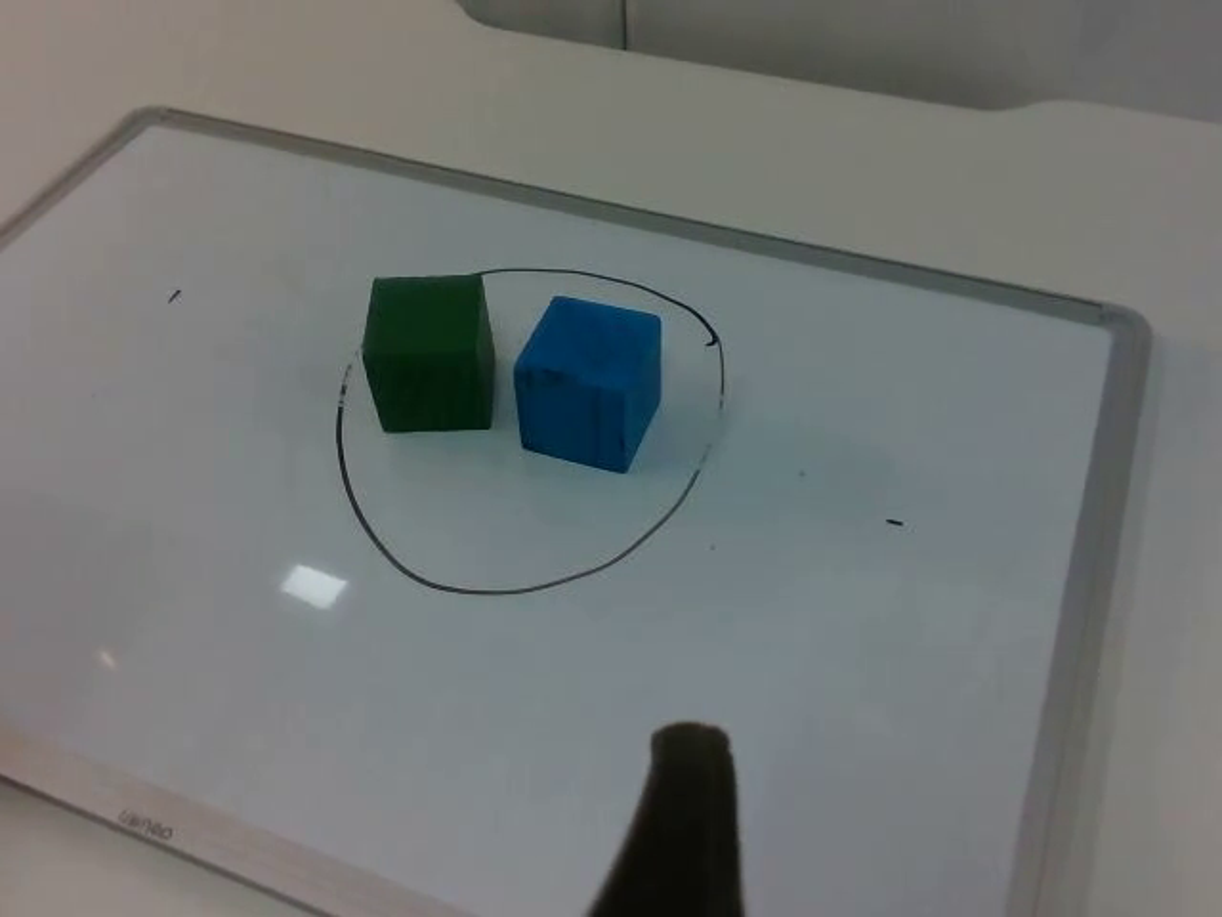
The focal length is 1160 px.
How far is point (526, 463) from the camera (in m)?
0.513
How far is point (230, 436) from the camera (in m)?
0.528
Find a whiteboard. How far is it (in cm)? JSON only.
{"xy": [871, 591], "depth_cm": 46.1}
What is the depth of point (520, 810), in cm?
40.3
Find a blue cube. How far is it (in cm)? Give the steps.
Position in the image: (587, 371)
Edge pixels: (571, 460), (603, 305)
Size in the image = sqrt((603 - 571)^2 + (460 - 305)^2) = 158 px
Real size ≈ 6.8 cm
Distance from the camera = focal length * real size / size in the image = 1160 * 6.8 / 158 = 49.9 cm
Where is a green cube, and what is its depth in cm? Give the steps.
Position in the image: (426, 352)
Edge pixels: (426, 277), (430, 427)
Size in the image = sqrt((430 - 426)^2 + (427 - 277)^2) = 150 px
Real size ≈ 6.6 cm
Distance from the camera = focal length * real size / size in the image = 1160 * 6.6 / 150 = 51.0 cm
